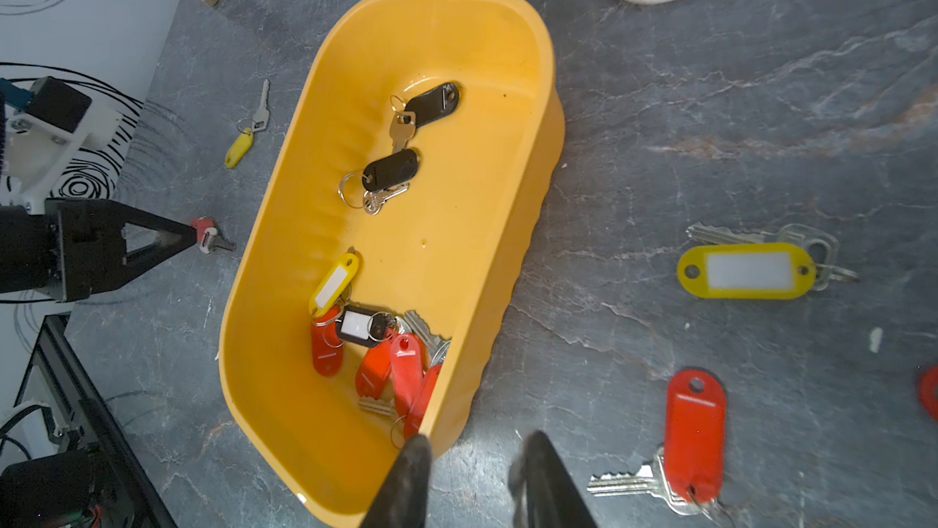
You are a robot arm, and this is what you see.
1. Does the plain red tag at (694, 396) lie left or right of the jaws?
right
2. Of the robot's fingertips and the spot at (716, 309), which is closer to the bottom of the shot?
The robot's fingertips
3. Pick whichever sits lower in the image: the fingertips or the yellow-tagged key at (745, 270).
The fingertips
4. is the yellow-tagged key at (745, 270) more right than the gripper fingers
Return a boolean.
True
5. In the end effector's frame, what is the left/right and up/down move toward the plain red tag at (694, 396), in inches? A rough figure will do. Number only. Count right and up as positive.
[4, -2]
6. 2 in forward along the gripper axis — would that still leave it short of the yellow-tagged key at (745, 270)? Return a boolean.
True
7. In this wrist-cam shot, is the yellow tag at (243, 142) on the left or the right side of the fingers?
left
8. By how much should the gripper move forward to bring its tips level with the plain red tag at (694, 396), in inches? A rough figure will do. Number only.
2
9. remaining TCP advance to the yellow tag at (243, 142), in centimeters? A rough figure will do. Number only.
31
